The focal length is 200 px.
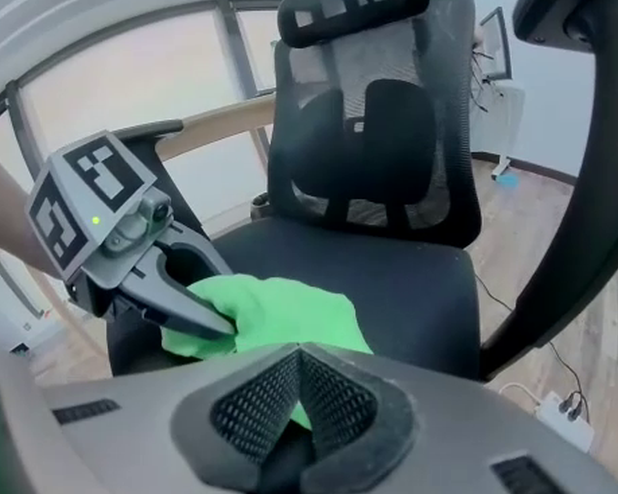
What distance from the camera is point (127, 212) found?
13.0 centimetres

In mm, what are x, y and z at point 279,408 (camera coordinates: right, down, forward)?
(-14, 79, 83)

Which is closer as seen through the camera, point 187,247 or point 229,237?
point 187,247

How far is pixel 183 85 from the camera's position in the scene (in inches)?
45.35

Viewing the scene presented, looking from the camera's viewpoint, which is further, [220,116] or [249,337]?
[220,116]

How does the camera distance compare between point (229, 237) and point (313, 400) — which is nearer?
point (313, 400)

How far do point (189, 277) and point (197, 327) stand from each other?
0.073 meters

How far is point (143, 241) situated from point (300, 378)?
173 mm

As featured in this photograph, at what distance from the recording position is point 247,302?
0.527 ft

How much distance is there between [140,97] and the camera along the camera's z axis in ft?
3.306

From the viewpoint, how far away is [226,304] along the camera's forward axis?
163 millimetres

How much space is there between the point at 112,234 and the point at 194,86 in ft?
5.921

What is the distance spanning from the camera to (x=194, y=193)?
1545 millimetres

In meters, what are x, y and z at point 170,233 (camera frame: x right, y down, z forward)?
(-0.143, -0.014, 0.184)

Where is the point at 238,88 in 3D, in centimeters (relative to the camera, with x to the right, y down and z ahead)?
(-58.0, -133.9, 139.2)

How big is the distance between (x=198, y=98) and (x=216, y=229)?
1.079 meters

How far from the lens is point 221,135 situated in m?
0.602

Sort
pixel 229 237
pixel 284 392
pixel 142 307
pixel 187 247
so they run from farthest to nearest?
1. pixel 229 237
2. pixel 187 247
3. pixel 142 307
4. pixel 284 392

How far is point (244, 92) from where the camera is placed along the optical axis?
1.431 m

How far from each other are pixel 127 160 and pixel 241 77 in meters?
1.876

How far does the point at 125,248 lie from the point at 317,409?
0.592 ft

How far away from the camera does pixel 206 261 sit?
7.86 inches

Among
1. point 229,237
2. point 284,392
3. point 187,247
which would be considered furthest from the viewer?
point 229,237
